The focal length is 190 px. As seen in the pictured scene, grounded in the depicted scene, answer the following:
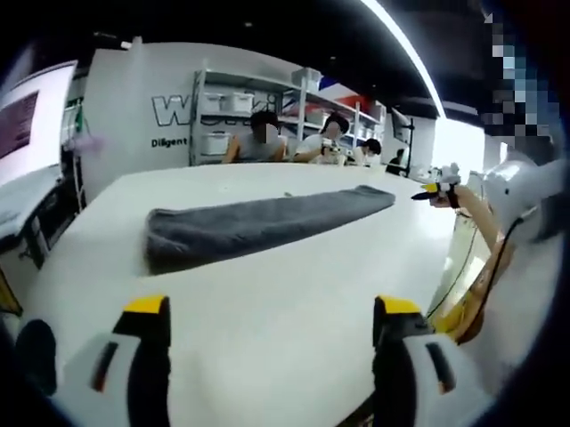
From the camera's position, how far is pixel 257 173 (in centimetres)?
89.4

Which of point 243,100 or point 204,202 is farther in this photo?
point 243,100

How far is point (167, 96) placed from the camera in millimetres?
1843

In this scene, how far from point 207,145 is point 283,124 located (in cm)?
133.3

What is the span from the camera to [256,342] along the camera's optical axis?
5.30 inches

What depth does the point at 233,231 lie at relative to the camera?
0.922ft

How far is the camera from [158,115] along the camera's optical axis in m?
1.866

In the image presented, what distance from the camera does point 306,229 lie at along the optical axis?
0.337 m

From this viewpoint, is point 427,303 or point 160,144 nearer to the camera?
point 427,303

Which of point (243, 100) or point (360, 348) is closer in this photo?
point (360, 348)

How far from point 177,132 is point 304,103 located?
6.390 feet

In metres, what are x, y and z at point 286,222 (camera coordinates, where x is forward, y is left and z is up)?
(0.333, -0.010, -0.015)

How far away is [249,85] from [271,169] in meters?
2.081

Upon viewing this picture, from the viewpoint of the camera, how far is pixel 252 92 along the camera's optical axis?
8.072 feet

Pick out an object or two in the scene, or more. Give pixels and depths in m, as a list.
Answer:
- white table [267, 320]: 0.159 m
- gray towel [258, 222]: 0.326 m

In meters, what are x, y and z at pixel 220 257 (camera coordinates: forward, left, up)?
(0.250, 0.084, -0.060)

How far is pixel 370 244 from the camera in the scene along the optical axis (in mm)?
310

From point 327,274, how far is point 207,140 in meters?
2.400
